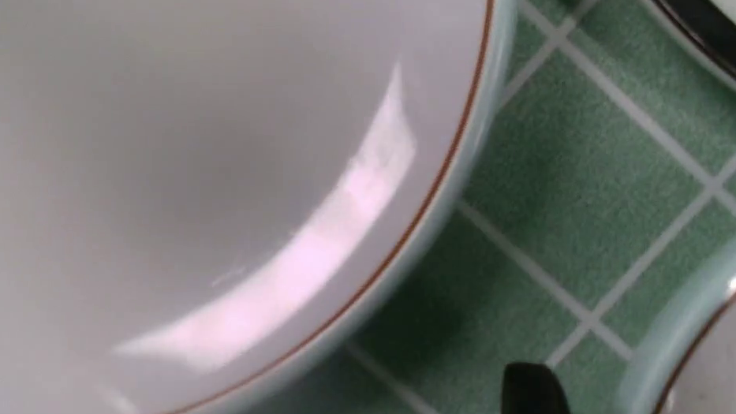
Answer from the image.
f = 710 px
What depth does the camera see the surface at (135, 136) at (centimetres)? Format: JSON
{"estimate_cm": 15.0}
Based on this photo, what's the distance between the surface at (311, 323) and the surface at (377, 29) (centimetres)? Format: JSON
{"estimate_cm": 5.9}
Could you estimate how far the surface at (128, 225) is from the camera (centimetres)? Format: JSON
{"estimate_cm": 15.0}
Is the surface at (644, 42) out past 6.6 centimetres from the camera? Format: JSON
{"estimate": true}
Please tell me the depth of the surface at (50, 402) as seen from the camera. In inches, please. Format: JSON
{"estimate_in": 5.5}
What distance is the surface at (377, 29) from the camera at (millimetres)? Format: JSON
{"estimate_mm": 142}
